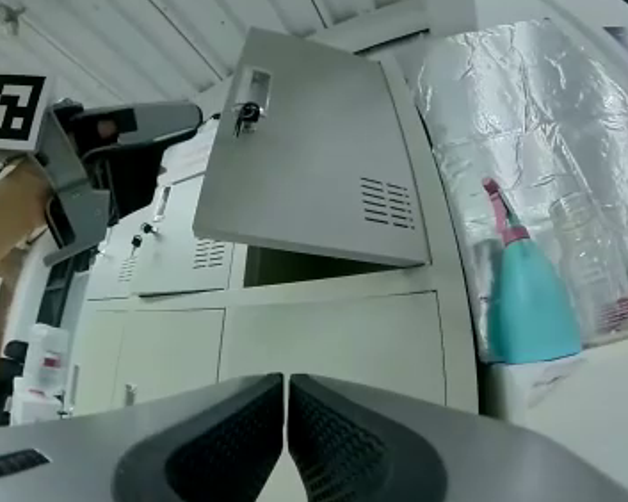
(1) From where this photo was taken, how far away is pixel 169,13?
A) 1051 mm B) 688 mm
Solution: A)
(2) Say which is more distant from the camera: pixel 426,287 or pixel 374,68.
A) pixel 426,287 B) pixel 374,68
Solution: B)
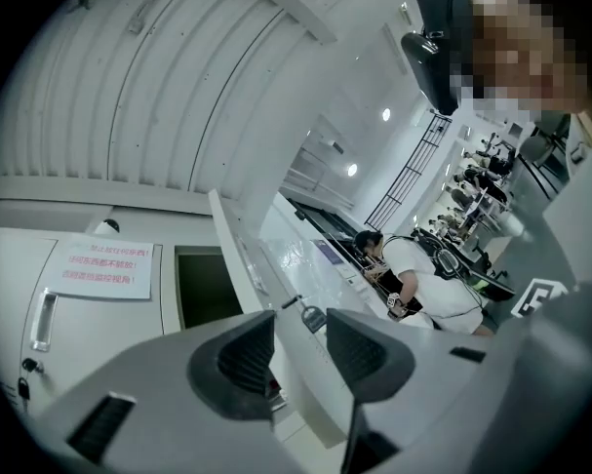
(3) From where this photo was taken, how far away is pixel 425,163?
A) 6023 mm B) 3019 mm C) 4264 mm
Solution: C)
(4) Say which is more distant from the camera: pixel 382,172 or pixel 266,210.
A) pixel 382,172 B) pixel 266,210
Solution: A)
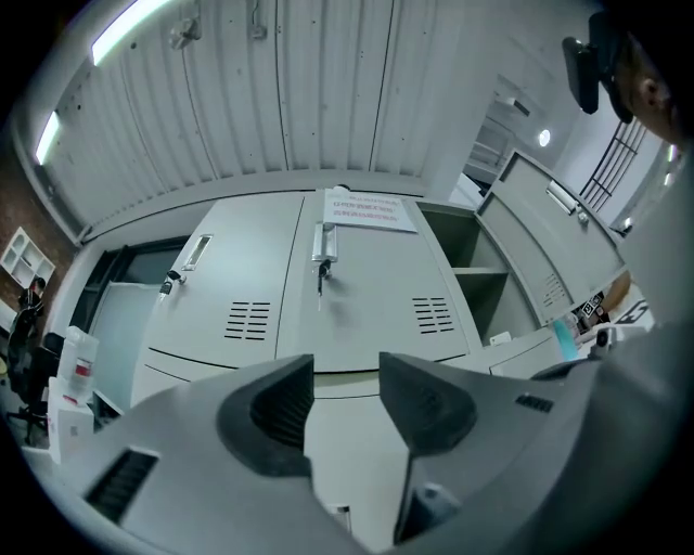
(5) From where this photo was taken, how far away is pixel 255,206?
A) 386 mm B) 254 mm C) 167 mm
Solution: A)
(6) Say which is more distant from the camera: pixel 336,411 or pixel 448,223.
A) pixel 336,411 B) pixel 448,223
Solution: B)
